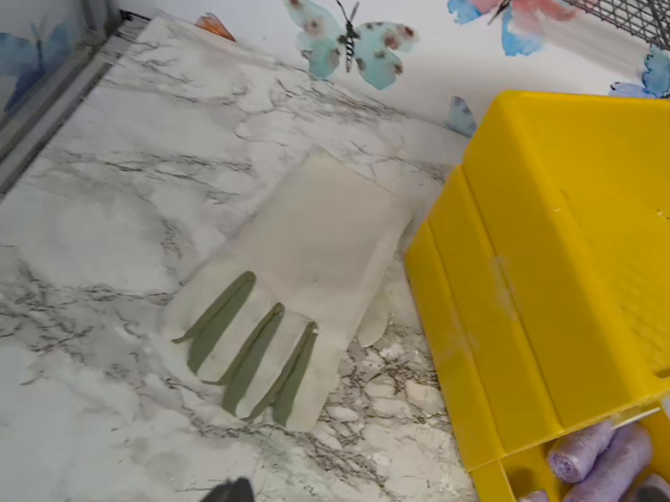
Pixel (97, 400) appears at a camera distance of 39cm.
Seen from the camera, pixel (660, 451) lies at a depth of 39cm.
The image puts pixel (480, 350) at a depth of 35cm.
The image puts pixel (0, 443) at a depth of 37cm.
Seen from the camera, pixel (546, 201) lies at a depth of 27cm.
